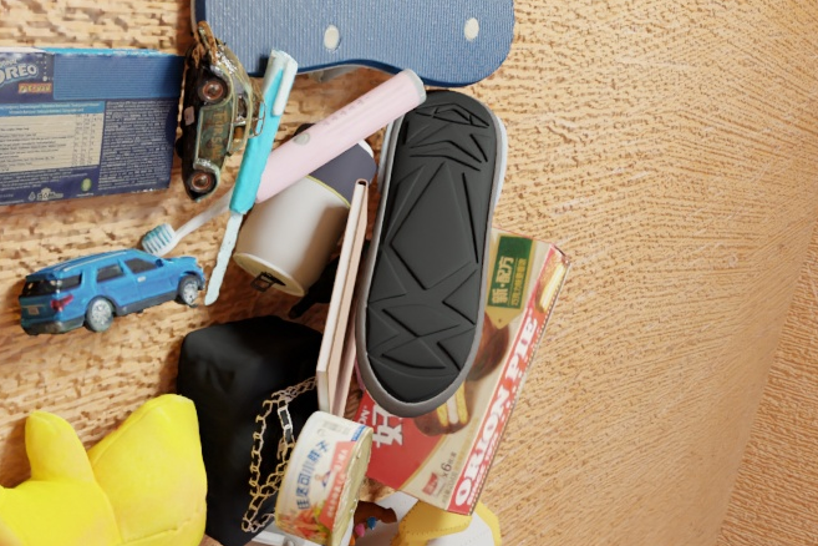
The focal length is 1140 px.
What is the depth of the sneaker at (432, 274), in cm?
87.8
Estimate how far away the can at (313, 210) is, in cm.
81.0
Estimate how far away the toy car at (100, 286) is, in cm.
68.4
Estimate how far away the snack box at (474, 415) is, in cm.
96.6
